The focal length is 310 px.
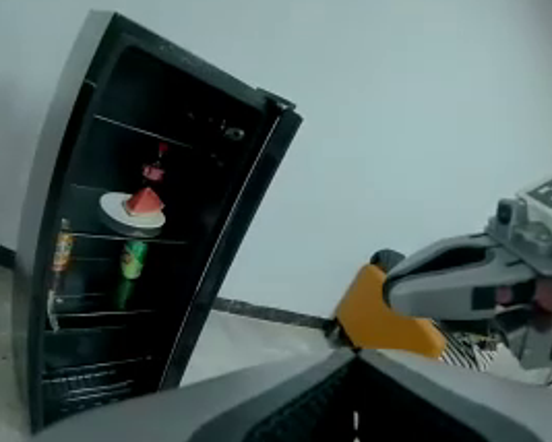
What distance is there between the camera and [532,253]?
16.6 cm

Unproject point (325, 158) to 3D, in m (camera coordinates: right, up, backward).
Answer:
(0.210, 0.275, -1.329)

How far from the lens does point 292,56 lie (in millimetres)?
1091

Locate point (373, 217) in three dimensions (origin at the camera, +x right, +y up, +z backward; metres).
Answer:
(0.499, 0.013, -1.563)

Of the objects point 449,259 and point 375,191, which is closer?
point 449,259

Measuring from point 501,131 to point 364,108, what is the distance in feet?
3.230

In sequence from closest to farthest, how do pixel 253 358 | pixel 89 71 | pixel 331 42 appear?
pixel 89 71, pixel 331 42, pixel 253 358

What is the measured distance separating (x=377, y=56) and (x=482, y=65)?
660 millimetres

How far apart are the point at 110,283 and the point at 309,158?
87.0cm

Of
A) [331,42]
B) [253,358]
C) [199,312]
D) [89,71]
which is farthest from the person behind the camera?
[253,358]

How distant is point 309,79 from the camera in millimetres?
1147

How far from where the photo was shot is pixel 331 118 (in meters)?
1.247

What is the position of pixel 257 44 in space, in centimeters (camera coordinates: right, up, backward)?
(-9.0, 63.2, -104.5)

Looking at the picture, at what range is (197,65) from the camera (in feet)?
1.707

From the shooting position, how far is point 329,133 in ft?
4.182

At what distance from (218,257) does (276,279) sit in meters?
0.884

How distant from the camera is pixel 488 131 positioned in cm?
147.2

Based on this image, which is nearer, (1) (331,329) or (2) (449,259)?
(2) (449,259)

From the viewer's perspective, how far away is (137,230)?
700mm

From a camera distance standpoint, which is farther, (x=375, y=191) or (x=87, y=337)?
(x=375, y=191)

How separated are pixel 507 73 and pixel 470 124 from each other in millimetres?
399

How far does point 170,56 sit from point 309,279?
1.359m

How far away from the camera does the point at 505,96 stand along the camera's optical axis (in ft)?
4.533
